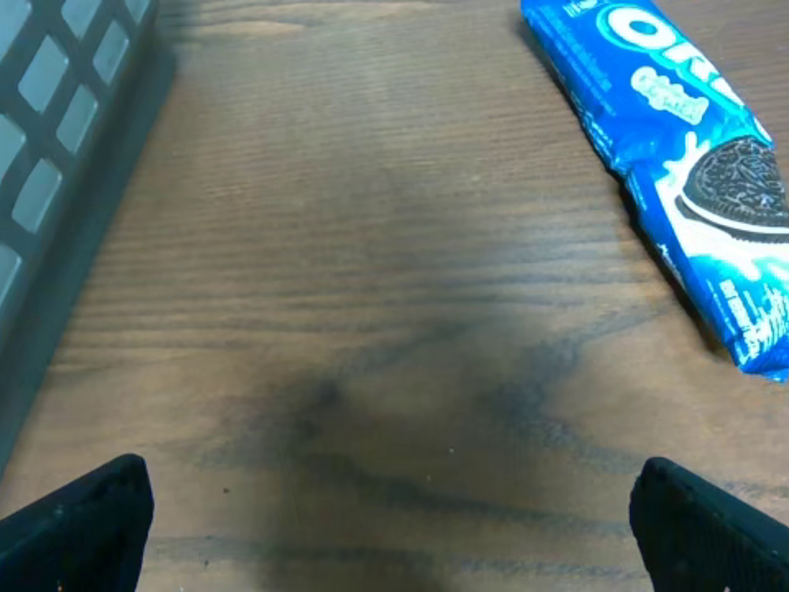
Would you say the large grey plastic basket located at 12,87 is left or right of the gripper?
left

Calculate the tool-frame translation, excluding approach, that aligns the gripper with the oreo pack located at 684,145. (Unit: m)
0.109 right; 0.037 up

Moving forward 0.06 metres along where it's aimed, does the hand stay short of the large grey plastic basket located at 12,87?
yes

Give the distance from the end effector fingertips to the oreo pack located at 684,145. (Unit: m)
0.172

